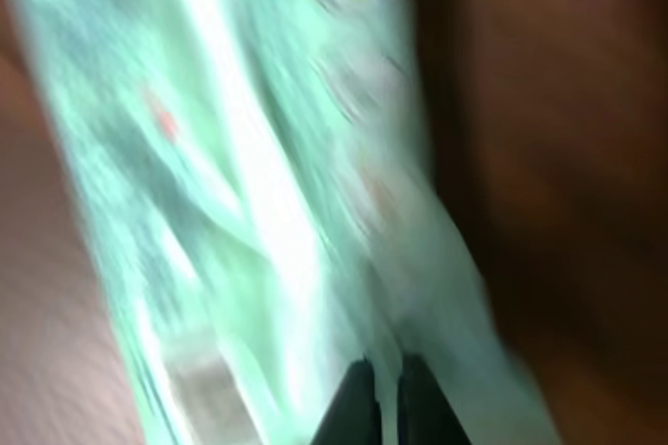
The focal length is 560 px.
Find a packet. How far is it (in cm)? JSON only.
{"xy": [226, 150], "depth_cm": 12.3}
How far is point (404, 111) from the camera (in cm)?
12.1
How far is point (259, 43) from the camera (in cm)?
12.2
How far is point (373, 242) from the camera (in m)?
0.120
